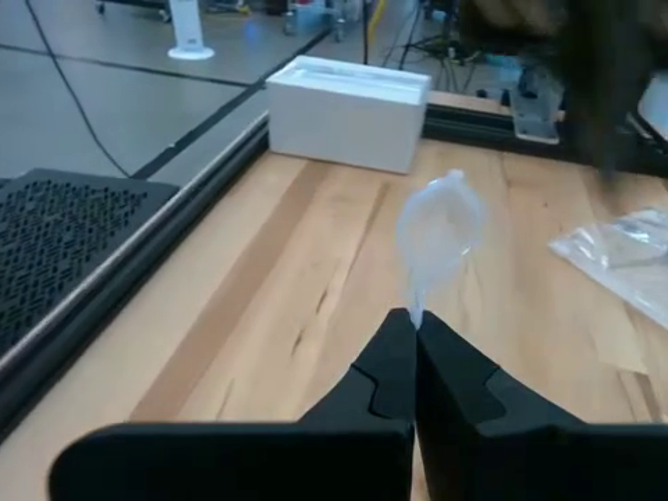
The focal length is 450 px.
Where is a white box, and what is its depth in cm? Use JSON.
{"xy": [347, 106], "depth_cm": 45.6}
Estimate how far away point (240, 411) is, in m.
0.258
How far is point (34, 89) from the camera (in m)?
2.470
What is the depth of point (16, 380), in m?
0.242
